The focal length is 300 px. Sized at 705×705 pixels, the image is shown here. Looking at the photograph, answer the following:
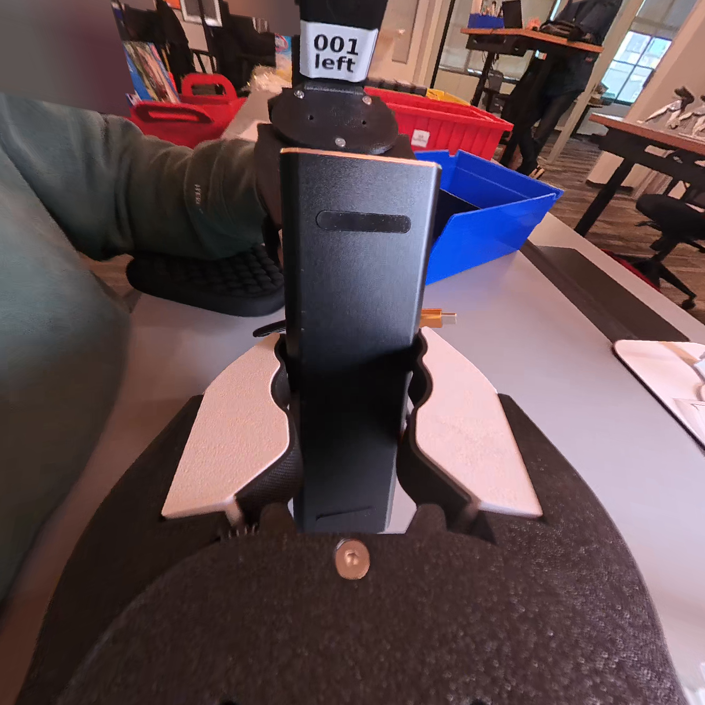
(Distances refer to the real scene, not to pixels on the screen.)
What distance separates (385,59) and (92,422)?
1513 millimetres

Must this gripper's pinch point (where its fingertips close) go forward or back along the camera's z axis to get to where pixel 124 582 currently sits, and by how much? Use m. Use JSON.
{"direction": "back", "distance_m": 0.094}

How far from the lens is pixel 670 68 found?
3255mm

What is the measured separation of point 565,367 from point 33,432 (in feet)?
1.48

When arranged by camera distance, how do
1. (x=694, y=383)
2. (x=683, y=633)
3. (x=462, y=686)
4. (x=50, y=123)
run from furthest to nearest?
(x=694, y=383) > (x=50, y=123) > (x=683, y=633) > (x=462, y=686)

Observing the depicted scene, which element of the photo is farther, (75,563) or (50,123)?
(50,123)

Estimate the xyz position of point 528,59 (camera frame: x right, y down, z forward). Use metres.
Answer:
(2.538, -4.236, 4.273)

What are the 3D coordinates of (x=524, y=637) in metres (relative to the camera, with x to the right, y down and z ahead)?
(0.024, 0.040, 0.041)

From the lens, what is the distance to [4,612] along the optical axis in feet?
0.48

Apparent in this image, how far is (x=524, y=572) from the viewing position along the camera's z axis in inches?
1.90

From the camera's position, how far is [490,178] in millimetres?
530

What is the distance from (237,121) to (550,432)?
976 mm

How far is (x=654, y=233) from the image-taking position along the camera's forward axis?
3.11m

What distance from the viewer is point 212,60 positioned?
248.8cm

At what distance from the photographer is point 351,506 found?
0.13 metres

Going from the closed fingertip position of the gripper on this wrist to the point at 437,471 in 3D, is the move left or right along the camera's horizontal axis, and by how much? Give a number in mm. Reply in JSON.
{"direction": "right", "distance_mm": 20}

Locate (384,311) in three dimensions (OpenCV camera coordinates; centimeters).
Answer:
(1.1, -1.5, 10.5)

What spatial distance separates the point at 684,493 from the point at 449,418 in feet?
1.02

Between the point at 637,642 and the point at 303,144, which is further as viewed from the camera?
the point at 303,144

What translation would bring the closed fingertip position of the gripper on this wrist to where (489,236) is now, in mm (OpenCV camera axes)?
(191, -152, 266)

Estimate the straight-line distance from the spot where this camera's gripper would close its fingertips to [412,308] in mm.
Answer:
44

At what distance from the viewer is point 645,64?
4229mm

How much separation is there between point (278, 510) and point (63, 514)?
0.21 metres

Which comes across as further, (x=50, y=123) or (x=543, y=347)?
(x=543, y=347)

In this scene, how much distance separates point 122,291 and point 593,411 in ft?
1.66

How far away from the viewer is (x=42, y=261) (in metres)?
0.20

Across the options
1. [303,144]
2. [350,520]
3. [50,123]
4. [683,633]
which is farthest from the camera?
[50,123]
